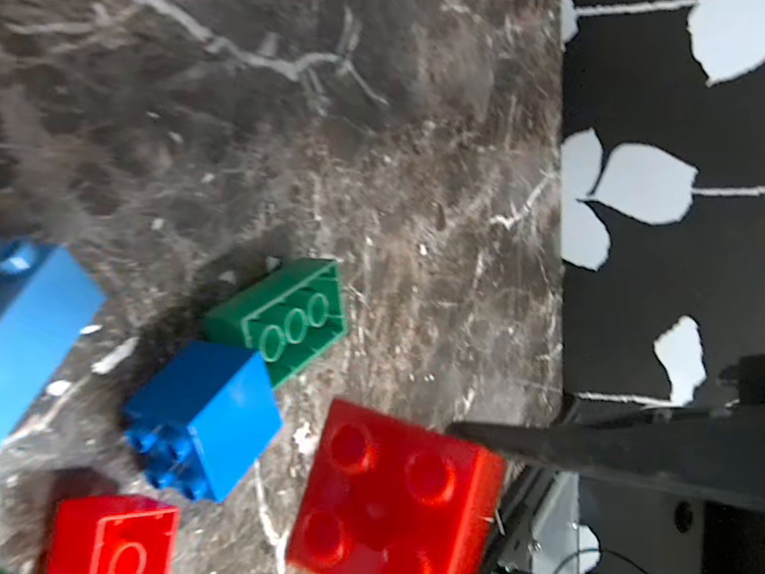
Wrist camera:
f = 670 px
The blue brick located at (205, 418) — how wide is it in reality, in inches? about 2.1 inches
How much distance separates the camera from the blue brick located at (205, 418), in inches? about 8.3 inches
